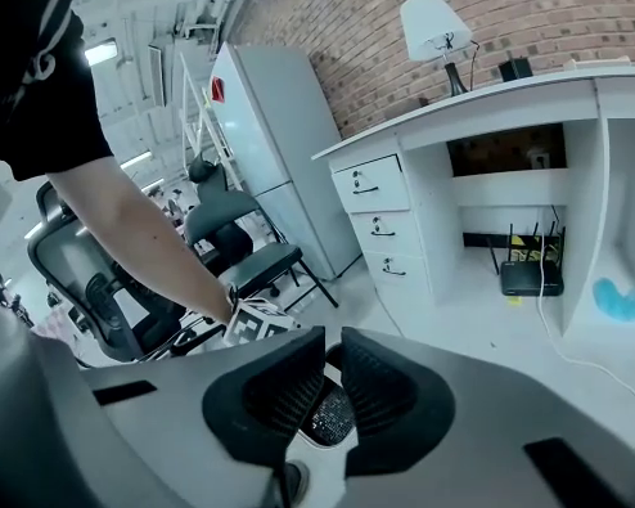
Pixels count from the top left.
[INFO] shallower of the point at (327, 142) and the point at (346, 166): point at (346, 166)
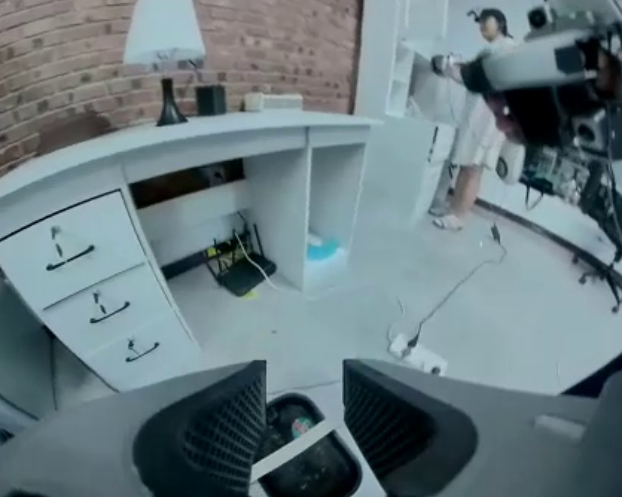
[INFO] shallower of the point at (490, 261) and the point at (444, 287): point at (444, 287)
